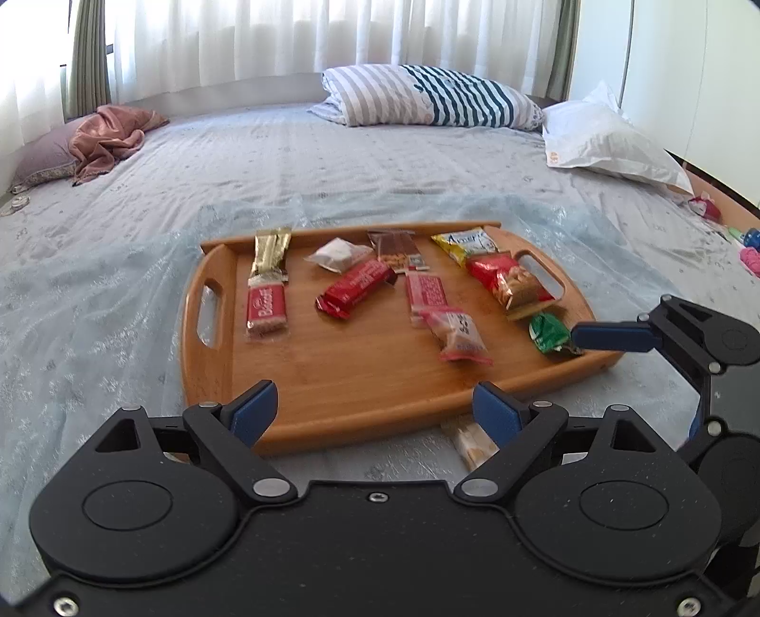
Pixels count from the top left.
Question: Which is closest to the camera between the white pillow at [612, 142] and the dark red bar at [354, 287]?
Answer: Of the white pillow at [612, 142] and the dark red bar at [354, 287], nearest the camera position is the dark red bar.

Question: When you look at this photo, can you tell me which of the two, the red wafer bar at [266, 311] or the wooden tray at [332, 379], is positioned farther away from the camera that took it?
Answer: Comparing the wooden tray at [332, 379] and the red wafer bar at [266, 311], the more distant object is the red wafer bar.

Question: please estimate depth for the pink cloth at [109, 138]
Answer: The photo places the pink cloth at [109, 138] at a depth of 74.0 centimetres.

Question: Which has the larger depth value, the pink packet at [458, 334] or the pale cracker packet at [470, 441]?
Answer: Comparing the pink packet at [458, 334] with the pale cracker packet at [470, 441], the object at greater depth is the pink packet.

